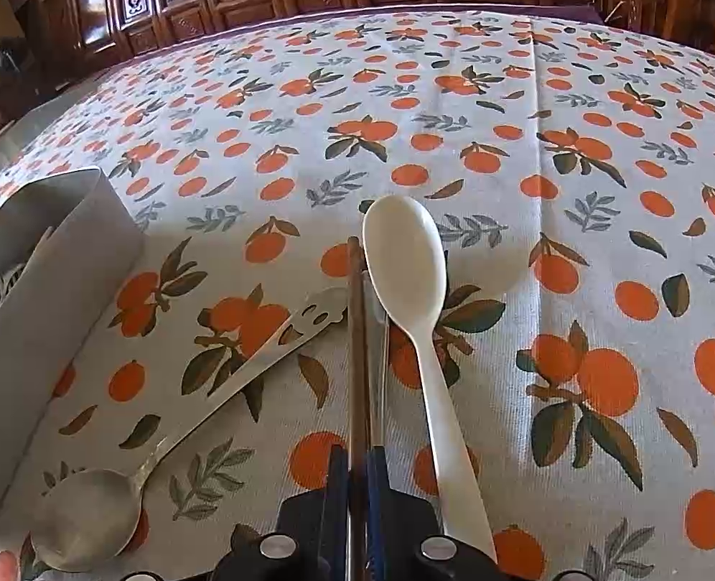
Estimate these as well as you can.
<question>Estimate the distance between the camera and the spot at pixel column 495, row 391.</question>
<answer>Approx. 14.5 cm.</answer>
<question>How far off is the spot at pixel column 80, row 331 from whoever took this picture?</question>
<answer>Approx. 19.7 cm.</answer>
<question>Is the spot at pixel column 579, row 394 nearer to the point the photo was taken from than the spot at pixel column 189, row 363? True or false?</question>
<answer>True.</answer>
